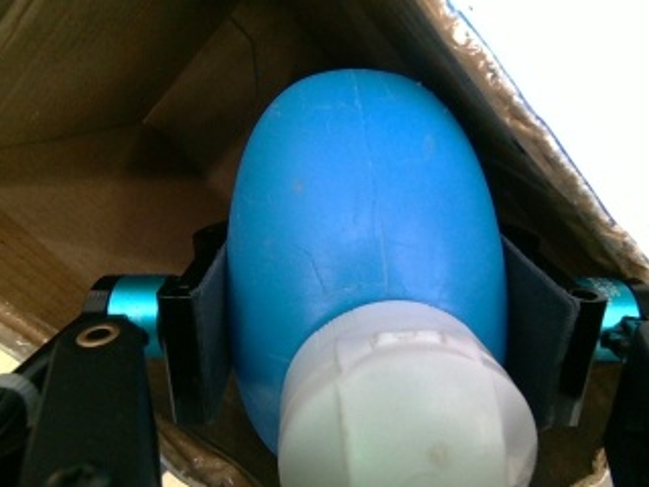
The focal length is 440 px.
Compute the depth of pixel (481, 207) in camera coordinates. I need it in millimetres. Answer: roughly 87 mm
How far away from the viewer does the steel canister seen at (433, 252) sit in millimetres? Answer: not in the image
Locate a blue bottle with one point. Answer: (364, 234)
